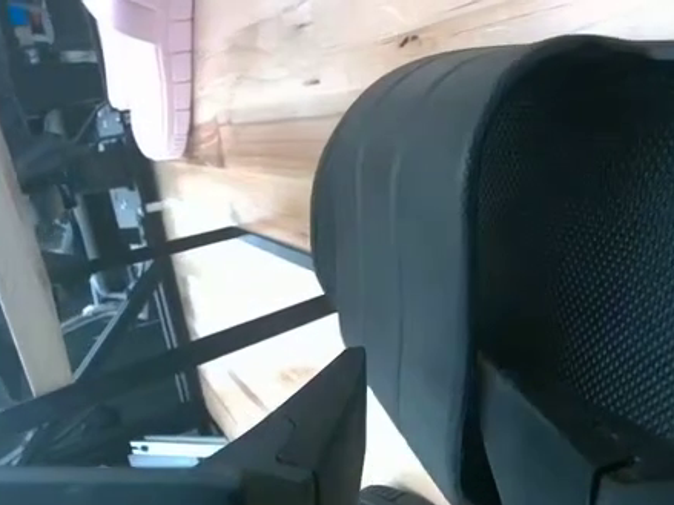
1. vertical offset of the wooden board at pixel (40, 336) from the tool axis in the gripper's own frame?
Move 24 millimetres down.
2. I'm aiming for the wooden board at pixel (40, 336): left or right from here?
I'm going with left.
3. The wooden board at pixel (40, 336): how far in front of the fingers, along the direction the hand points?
60 millimetres in the pointing direction.
